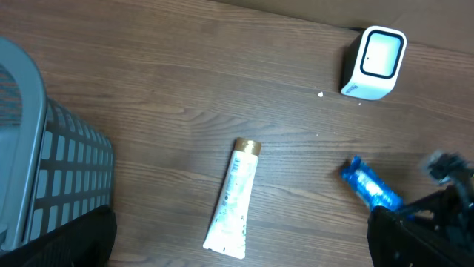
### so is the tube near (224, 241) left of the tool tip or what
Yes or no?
Yes

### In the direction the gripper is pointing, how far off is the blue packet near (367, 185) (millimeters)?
277 mm

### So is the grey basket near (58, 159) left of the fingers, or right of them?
Left

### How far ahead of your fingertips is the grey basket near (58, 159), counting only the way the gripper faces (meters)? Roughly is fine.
0.14 m

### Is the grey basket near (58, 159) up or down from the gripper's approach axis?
Down

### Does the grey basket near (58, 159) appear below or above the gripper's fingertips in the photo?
Above

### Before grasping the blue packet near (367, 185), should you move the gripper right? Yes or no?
Yes

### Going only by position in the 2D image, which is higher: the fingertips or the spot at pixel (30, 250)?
The fingertips

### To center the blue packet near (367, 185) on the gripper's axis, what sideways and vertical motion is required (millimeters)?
Right by 234 mm, down by 201 mm

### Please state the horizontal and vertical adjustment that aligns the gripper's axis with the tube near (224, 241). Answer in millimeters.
Left by 24 mm, down by 291 mm

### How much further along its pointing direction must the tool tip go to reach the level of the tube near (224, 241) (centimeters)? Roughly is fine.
23 cm

